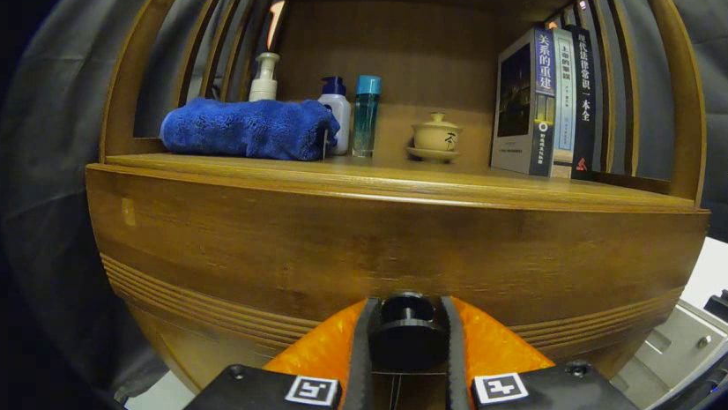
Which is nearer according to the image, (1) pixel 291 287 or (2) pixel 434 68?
(1) pixel 291 287

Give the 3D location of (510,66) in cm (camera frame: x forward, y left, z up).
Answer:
(35.9, -22.9, 25.5)

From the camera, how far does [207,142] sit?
24.8cm

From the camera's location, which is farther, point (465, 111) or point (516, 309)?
point (465, 111)

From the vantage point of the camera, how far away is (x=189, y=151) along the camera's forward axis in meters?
0.25

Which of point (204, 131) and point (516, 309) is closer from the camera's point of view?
point (516, 309)

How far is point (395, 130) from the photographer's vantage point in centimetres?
50.7

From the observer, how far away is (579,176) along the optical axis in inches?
11.69

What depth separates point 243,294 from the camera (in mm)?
170

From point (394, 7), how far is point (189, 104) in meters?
0.47

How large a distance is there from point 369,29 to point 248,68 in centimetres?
25.7

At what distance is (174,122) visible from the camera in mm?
241

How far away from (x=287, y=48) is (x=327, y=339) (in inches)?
23.72

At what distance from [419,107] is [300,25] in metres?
0.34

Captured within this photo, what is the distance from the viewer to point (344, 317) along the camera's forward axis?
137 mm

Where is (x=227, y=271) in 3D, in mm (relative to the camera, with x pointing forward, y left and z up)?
(168, 92, -51)

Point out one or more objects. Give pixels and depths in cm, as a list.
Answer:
- white pump bottle [263, 78]: 42.1 cm
- saucer [434, 155]: 43.4 cm
- rolled blue plush towel [246, 128]: 24.7 cm
- slim teal bottle [365, 115]: 45.3 cm
- round black knob [408, 329]: 11.8 cm

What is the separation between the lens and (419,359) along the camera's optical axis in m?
0.12
